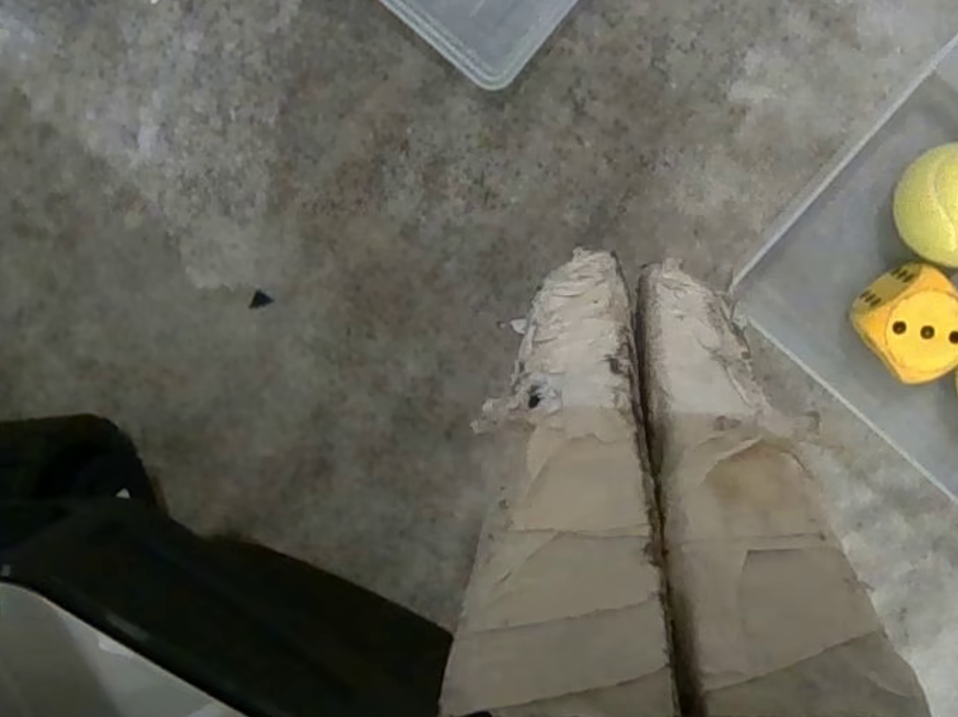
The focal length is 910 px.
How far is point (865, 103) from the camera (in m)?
0.496
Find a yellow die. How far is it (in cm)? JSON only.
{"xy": [915, 322], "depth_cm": 46.5}
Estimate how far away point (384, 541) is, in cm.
56.7
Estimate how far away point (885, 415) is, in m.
0.528
